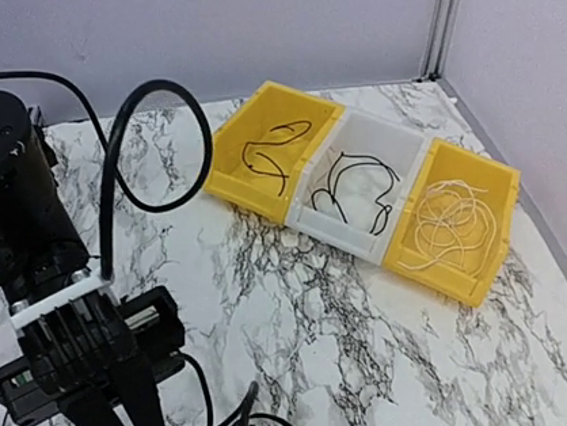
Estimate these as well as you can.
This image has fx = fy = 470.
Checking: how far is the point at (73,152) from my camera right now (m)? 0.653 meters
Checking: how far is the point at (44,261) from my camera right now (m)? 0.221 meters
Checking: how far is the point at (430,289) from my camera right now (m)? 0.515 meters
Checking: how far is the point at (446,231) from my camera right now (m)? 0.563 meters
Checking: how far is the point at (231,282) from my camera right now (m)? 0.515 meters
